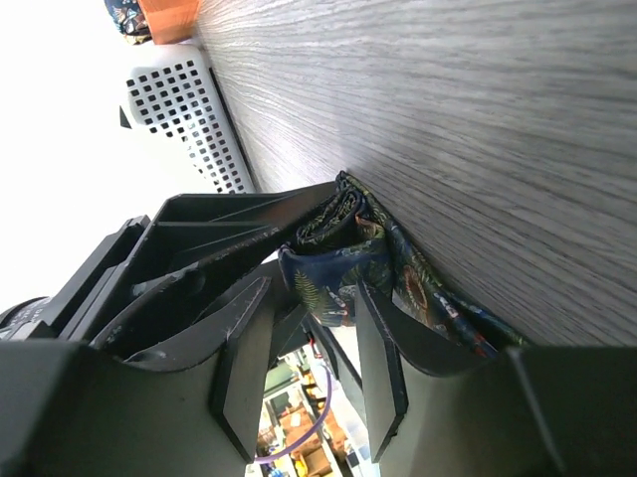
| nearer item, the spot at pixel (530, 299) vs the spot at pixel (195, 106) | The spot at pixel (530, 299) |
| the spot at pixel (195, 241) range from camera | 16.3 cm |
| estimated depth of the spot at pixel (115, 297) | 12.2 cm |
